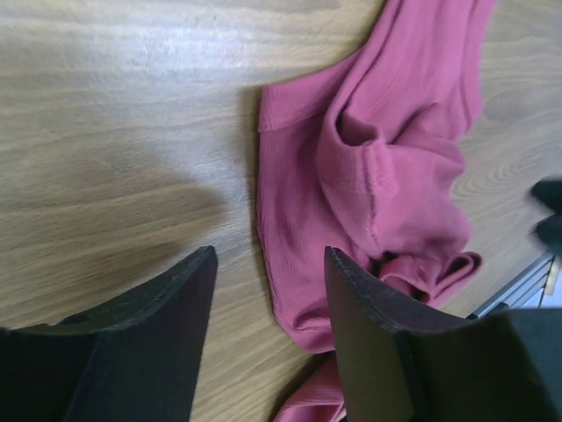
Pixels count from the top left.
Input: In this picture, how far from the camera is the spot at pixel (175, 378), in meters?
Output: 0.096 m
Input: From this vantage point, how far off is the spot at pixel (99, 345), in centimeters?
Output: 5.7 cm
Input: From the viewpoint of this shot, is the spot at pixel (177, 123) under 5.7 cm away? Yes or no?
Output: no
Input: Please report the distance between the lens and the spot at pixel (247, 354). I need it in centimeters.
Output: 20.4 cm
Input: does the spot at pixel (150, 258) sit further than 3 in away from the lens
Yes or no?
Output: yes
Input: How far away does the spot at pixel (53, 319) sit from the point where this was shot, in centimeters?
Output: 13.1 cm
